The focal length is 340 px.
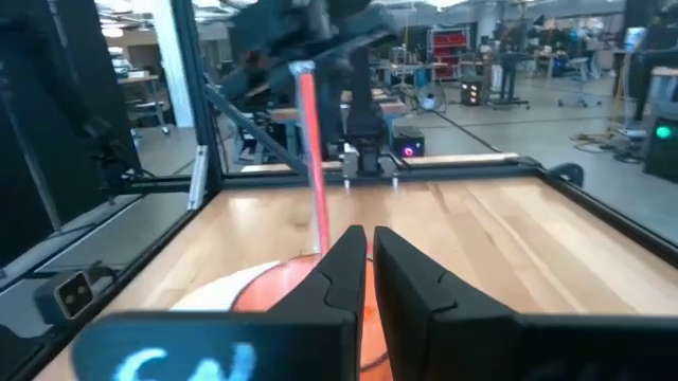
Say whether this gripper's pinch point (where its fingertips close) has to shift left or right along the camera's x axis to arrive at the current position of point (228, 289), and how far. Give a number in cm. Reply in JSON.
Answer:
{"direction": "left", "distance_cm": 14.9}

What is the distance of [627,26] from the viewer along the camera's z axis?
327.0 centimetres

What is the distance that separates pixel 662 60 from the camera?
9.941 feet

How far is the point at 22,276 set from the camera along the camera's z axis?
1965 mm

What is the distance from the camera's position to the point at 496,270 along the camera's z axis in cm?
44.8

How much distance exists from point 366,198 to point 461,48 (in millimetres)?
4421

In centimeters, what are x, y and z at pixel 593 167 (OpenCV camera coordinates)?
(226.6, -18.3, 300.0)

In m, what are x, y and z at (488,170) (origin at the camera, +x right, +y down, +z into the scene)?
(0.334, -0.039, 0.755)

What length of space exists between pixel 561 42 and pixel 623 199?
289.5 centimetres

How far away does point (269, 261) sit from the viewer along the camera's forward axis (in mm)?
496

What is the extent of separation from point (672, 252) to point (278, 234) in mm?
553

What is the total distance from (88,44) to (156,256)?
2875 mm

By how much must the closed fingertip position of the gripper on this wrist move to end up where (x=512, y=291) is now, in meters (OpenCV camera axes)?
(0.198, 0.105, 0.297)

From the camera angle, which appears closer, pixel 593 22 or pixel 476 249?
pixel 476 249

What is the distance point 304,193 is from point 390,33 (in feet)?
1.620

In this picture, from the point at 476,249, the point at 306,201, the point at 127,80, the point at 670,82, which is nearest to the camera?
the point at 476,249

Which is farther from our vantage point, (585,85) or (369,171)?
(585,85)

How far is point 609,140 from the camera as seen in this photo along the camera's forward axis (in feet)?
11.239

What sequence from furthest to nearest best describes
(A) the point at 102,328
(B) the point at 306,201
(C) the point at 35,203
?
(C) the point at 35,203 > (B) the point at 306,201 > (A) the point at 102,328

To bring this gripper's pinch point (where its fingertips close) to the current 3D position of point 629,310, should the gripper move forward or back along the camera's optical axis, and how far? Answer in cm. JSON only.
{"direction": "forward", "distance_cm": 25.9}

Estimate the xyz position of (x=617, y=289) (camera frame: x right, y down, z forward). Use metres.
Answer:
(0.331, 0.120, 0.401)

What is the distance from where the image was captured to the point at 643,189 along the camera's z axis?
8.248 feet

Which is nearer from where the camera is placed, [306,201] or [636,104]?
[306,201]

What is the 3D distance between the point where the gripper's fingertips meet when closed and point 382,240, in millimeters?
16

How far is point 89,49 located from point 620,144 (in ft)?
15.706

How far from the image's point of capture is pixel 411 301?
0.234ft

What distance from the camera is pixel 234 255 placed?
0.516m
